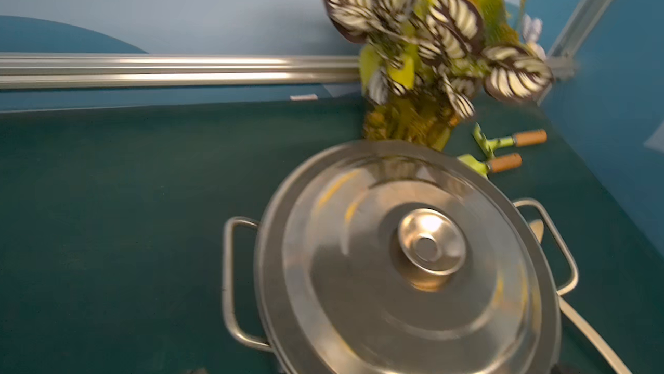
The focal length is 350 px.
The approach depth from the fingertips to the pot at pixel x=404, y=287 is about 138 millimetres.
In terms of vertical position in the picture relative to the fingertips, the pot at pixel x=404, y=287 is further up.
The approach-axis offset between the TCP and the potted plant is 316 millimetres.
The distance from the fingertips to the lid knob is 197 millimetres.
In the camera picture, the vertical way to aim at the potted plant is up.
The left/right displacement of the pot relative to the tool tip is 18 millimetres right.
